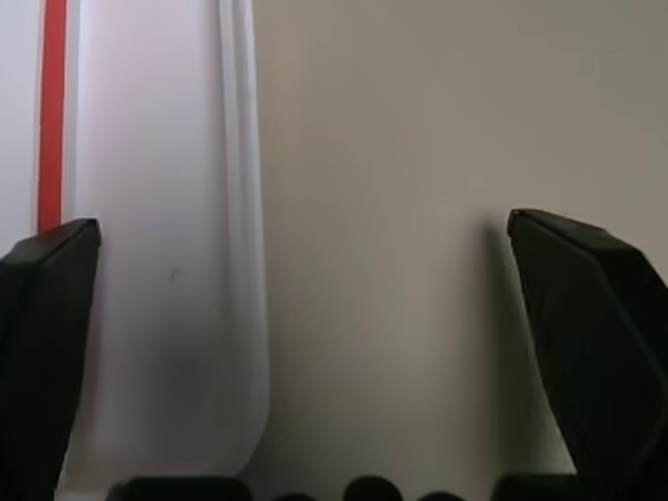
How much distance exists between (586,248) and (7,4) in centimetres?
12.2

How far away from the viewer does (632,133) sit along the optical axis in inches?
5.62

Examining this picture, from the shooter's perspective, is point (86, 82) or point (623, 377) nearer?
point (623, 377)

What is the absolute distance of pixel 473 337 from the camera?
0.434 ft

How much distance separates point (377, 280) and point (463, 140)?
0.110 feet

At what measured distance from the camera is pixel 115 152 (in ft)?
0.435

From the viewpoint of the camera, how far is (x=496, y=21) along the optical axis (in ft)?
0.481

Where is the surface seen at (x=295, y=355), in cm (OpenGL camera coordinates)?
(-0.7, -1.9, -12.9)

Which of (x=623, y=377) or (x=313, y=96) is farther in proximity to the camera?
(x=313, y=96)

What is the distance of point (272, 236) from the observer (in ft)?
0.439

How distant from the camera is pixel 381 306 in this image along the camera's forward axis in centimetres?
13.2

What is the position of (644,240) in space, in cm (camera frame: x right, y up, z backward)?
(5.8, 0.2, -13.8)

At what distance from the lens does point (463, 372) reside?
0.131 meters

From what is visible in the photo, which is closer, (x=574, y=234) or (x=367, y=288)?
(x=574, y=234)

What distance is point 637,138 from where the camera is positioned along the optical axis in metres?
0.142

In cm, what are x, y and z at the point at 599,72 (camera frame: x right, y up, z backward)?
(5.4, 3.6, -14.5)

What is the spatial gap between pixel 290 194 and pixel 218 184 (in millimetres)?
14

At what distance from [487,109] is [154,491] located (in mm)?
104

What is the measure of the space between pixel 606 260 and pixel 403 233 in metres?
0.045

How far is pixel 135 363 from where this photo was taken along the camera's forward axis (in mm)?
125
